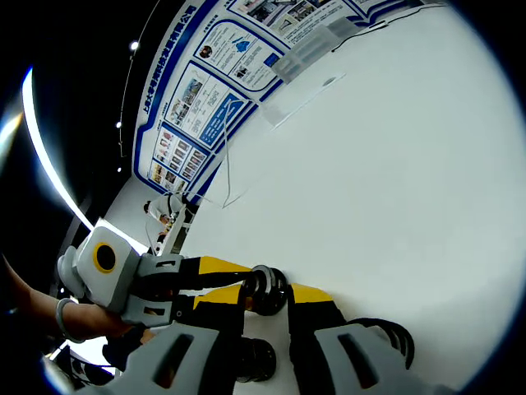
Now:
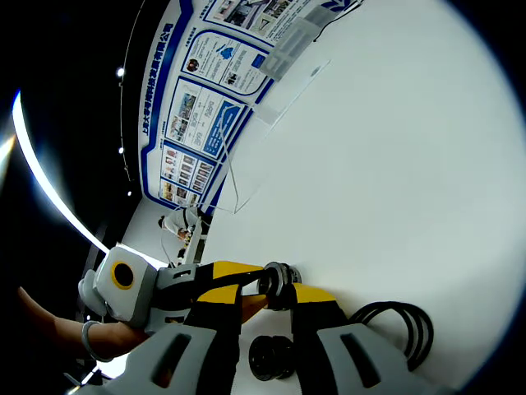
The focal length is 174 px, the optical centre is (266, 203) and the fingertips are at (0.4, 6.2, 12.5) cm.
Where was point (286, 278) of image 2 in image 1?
[274, 282]
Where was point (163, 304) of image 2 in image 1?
[142, 292]
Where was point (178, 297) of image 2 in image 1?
[160, 288]
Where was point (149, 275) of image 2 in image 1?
[132, 260]
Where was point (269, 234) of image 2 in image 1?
[258, 235]
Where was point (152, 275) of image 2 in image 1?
[134, 260]
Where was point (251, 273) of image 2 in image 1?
[239, 274]
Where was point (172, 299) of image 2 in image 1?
[152, 289]
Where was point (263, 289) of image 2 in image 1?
[248, 291]
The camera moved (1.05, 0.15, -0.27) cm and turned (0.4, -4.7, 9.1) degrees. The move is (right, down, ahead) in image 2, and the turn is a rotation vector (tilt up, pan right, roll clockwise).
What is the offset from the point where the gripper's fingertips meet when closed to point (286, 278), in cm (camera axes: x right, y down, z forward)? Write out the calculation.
Match in image 1: (274, 282)
Lens distortion: small
Without the rotation = (274, 282) rotated by (-0.4, 4.7, -9.1) degrees = (301, 281)
Parallax in x = 301 − 286 = 15 px
Pixels from centre = 301 − 266 = 35 px
Depth = (focal length × move right − pixels from centre × move ahead) ÷ parallax = (174 × 1.05 − 35 × (-0.27)) ÷ 15 = (182.7 − (-9.45)) ÷ 15 = 192.15 ÷ 15 = 12.8 cm
Right of the camera ≈ 1.6 cm
Down from the camera ≈ 5.9 cm
Offset = (right, down, depth) − fingertips = (1.6, 5.9, 12.8) − (0.4, 6.2, 12.5) = (1.2, -0.3, 0.3) cm
Would closing now pinch that exact spot? yes
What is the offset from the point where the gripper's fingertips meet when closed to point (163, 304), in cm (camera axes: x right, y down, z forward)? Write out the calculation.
Match in image 1: (142, 292)
Lens distortion: too large to triangulate
Depth by eye ≈ 14.2 cm
Right of the camera ≈ -11.2 cm
Down from the camera ≈ 10.9 cm
Offset = (right, down, depth) − fingertips = (-11.2, 10.9, 14.2) − (0.4, 6.2, 12.5) = (-11.6, 4.7, 1.7) cm
Would closing now pinch that exact spot? no
